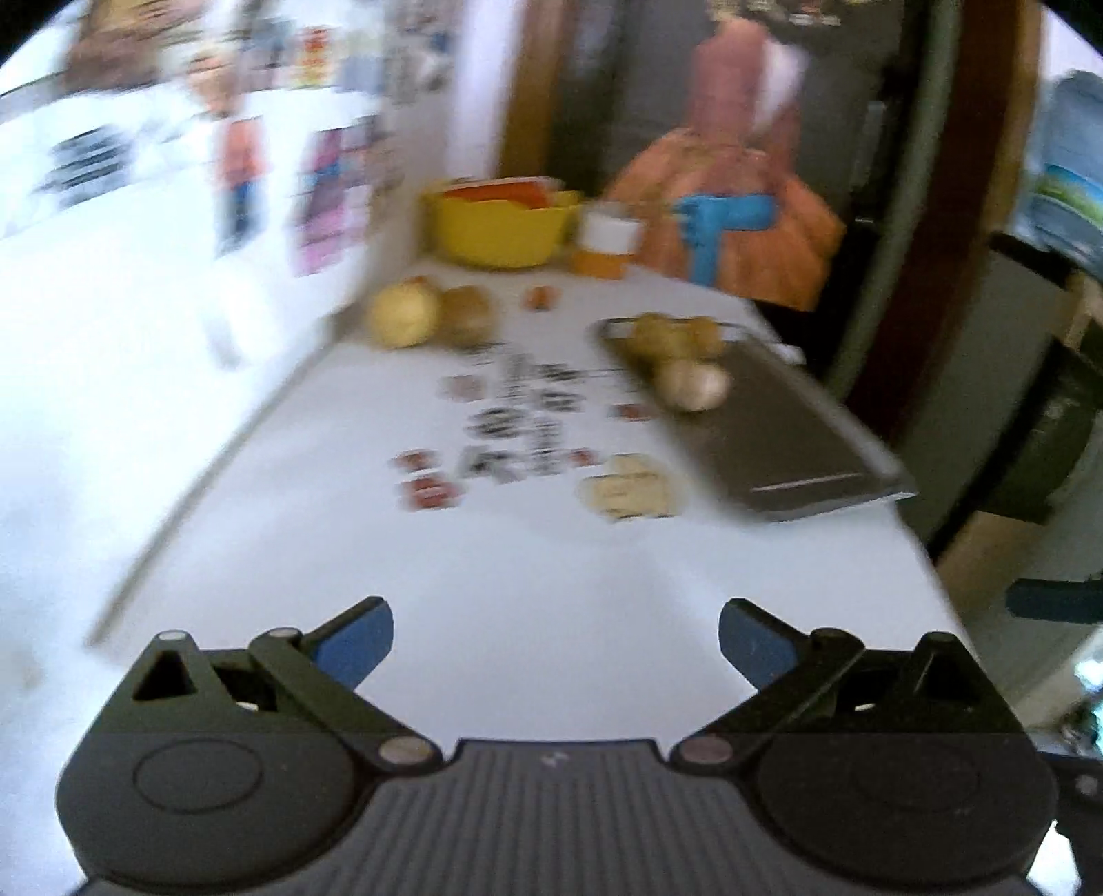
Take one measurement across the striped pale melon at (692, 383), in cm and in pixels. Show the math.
True span ≈ 4.1 cm
Edges: (692, 361), (692, 412)
Span in the image = 412 − 361 = 51 px
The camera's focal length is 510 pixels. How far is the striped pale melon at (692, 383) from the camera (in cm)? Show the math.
Distance = focal length × true span / span in the image = 510 × 4.1 / 51 = 41.0 cm
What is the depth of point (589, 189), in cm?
89.7
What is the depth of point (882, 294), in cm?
100.8
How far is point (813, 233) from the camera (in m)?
0.982
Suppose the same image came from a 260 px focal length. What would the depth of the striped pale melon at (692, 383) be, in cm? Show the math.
Distance = focal length × true span / span in the image = 260 × 4.1 / 51 = 20.9 cm
